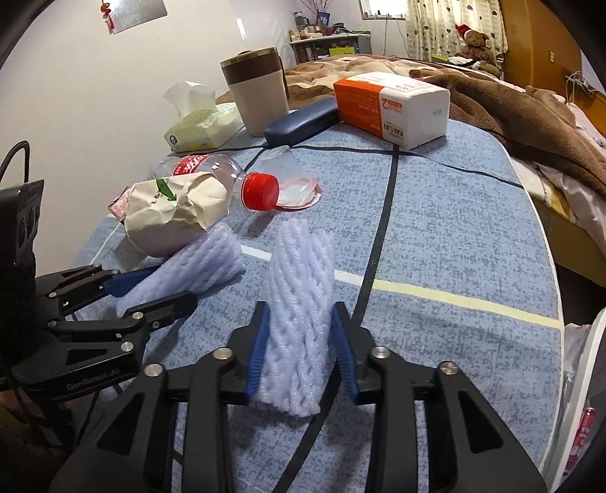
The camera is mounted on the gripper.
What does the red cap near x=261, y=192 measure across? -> 3.0 cm
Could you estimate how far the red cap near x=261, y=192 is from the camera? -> 16.6 cm
